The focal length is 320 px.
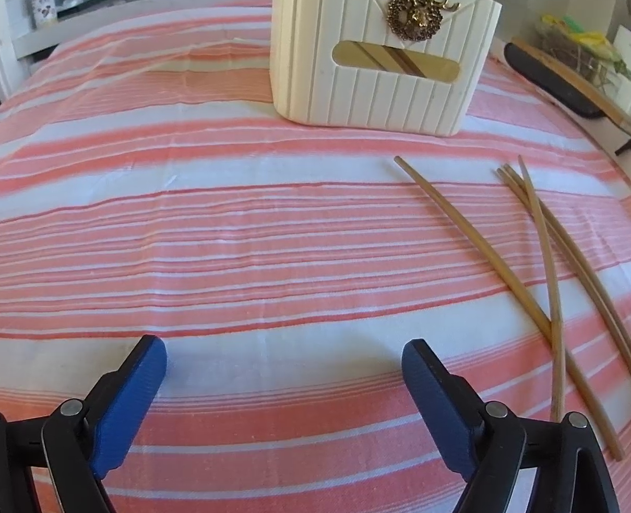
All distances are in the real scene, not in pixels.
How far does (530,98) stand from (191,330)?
1.801ft

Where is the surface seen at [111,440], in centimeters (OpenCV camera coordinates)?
(-5.0, 4.7, 6.0)

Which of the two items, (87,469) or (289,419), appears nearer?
(87,469)

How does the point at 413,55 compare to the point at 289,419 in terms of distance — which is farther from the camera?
the point at 413,55

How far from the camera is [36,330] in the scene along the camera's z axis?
10.1 centimetres

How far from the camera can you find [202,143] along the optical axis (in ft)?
0.624

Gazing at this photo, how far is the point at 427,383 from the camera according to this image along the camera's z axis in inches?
3.63

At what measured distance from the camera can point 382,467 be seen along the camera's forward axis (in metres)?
0.095

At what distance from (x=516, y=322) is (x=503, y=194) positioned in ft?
0.349

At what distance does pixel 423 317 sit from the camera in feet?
0.444

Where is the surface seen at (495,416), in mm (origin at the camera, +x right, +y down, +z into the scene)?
(49, 42, 69)

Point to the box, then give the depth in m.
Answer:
(369, 82), 0.195 m

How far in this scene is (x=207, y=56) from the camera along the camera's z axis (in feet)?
0.960

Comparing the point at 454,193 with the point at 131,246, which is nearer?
the point at 131,246

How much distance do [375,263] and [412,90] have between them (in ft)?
0.460

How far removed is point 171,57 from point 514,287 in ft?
1.286

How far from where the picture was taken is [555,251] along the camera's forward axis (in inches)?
6.97

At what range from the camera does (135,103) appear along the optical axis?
0.217 m
